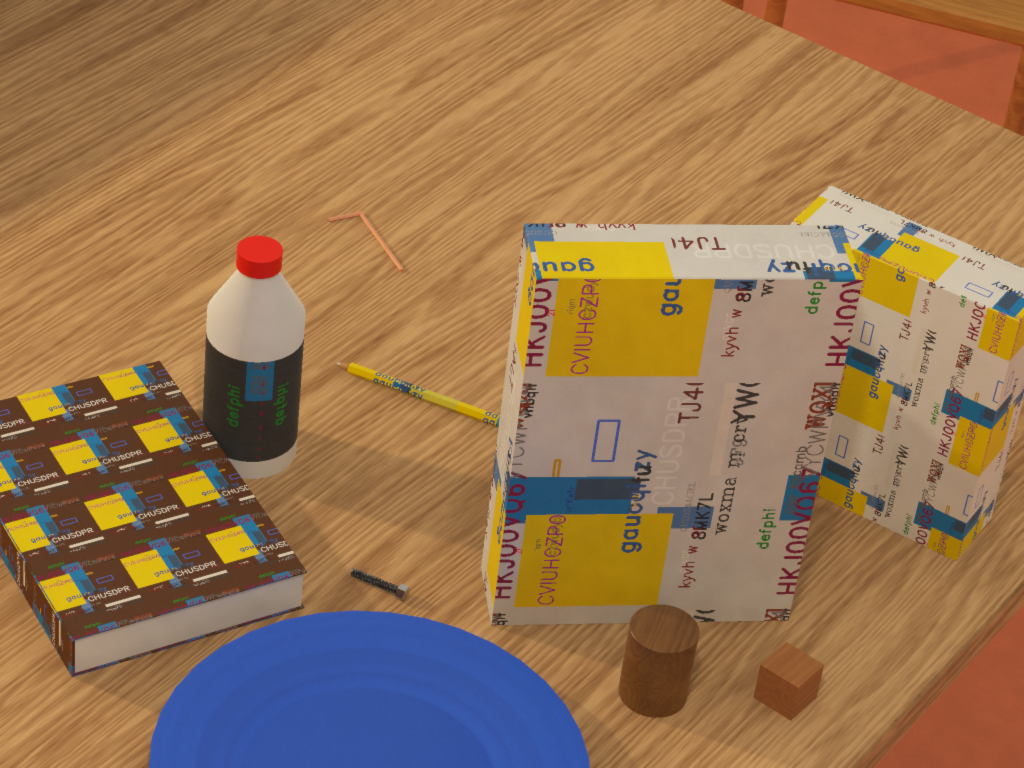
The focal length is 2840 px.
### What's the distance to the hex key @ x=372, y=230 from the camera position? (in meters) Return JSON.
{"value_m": 2.2}

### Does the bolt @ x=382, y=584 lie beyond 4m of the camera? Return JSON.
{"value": false}

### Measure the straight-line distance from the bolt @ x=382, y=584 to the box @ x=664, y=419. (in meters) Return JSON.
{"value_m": 0.2}

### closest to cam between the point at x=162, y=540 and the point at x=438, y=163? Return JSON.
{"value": "point at x=162, y=540"}

